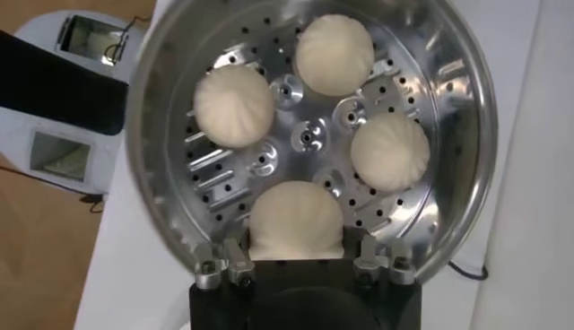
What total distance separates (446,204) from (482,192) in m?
0.036

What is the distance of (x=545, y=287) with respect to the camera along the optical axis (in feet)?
1.432

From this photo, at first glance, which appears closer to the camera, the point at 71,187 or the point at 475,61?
the point at 475,61

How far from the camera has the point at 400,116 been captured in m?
0.279

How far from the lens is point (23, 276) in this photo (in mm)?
1130

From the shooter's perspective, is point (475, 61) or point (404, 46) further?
point (404, 46)

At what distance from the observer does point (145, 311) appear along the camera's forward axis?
1.424 feet

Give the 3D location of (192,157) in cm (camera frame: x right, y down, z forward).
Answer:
(-9.7, -1.3, 29.6)

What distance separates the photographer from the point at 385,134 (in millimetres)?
267

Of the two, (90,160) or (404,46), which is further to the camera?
(90,160)

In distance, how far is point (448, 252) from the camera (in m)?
0.242

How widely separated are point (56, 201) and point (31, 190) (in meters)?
0.102

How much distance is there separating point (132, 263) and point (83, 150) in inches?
29.19

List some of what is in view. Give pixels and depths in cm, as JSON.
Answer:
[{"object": "perforated tray", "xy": [305, 139], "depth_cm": 30.3}]

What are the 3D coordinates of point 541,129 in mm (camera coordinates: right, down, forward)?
(392, -63, 454)

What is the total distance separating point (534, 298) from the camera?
0.439m

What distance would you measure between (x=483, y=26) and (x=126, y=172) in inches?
24.19

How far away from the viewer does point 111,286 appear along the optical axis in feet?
1.413
